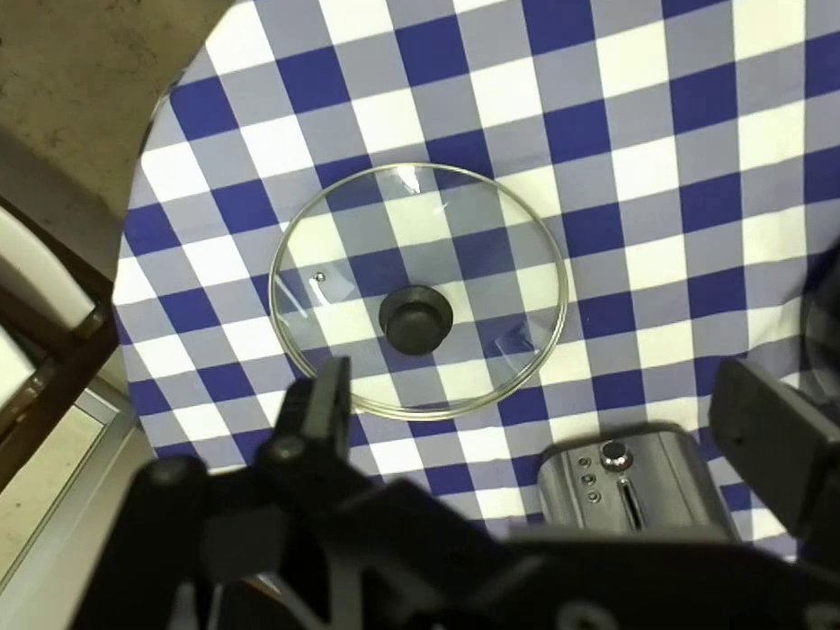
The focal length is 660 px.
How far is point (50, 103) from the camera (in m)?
1.291
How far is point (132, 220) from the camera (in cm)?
54.2
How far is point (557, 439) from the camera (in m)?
0.626
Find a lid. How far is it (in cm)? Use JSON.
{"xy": [417, 277], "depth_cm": 54.7}
